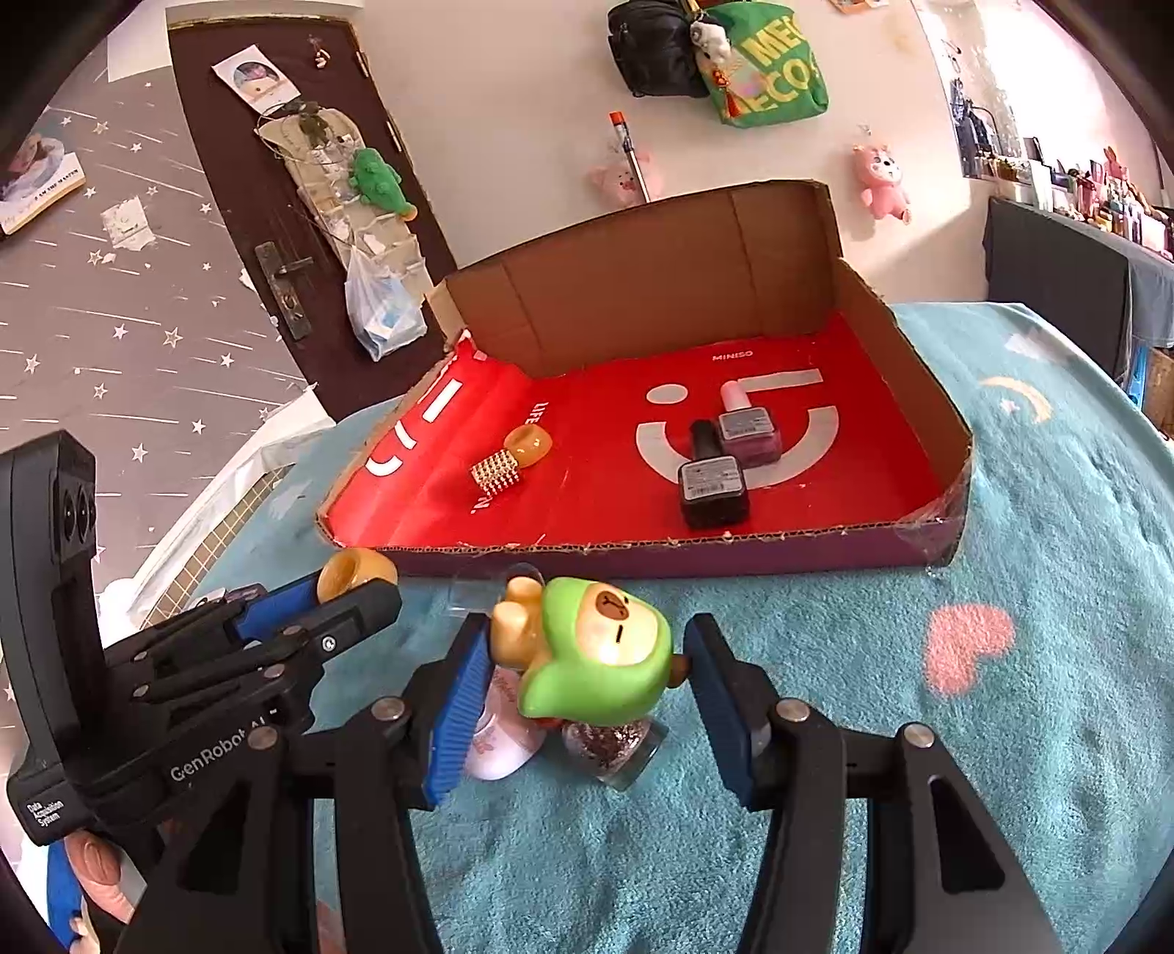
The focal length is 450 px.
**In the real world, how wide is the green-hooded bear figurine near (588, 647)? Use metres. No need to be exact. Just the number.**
0.05

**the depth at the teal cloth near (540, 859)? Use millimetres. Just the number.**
132

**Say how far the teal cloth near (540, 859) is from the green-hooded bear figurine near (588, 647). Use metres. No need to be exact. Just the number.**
0.11

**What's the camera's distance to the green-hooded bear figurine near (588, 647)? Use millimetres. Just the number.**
99

